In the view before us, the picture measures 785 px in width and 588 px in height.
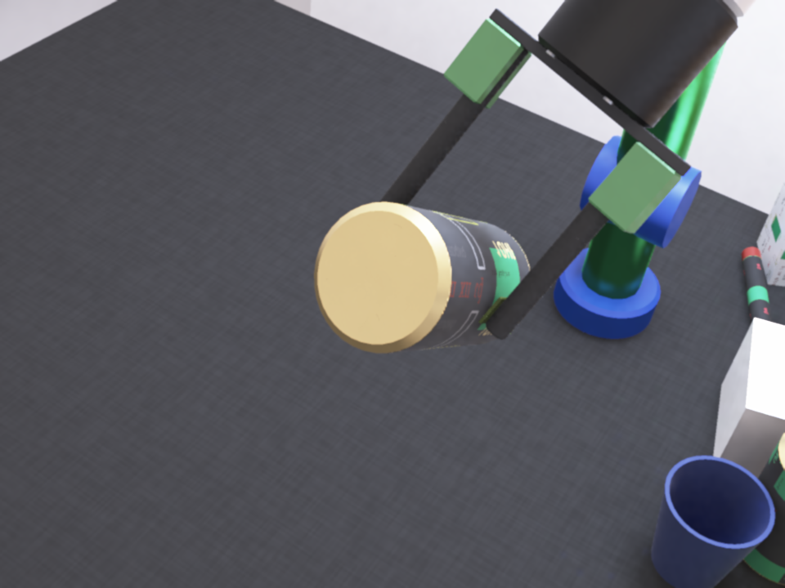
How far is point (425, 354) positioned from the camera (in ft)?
2.980

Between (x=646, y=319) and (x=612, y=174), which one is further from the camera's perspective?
(x=646, y=319)

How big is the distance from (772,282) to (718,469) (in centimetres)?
32.1

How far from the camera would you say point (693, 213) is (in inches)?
42.81

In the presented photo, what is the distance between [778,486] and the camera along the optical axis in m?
0.729

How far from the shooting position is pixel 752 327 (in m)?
0.852

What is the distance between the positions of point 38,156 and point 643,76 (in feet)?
2.520

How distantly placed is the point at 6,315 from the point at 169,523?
260 mm

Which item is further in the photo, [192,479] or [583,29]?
[192,479]

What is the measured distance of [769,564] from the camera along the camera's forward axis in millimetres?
764

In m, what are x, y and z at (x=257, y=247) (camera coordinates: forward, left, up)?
(0.986, 0.128, 0.045)

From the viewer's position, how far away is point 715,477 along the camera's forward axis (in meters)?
0.763

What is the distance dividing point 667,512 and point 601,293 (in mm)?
255

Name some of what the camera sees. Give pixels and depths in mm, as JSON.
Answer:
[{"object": "marker", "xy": [755, 285], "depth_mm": 989}, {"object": "can", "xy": [413, 278], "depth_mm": 443}]

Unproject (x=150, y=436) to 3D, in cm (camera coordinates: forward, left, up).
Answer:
(81.7, 19.0, -11.2)

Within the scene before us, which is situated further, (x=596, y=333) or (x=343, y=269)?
(x=596, y=333)

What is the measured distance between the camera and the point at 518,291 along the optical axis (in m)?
0.481

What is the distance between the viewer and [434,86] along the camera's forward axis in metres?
1.211
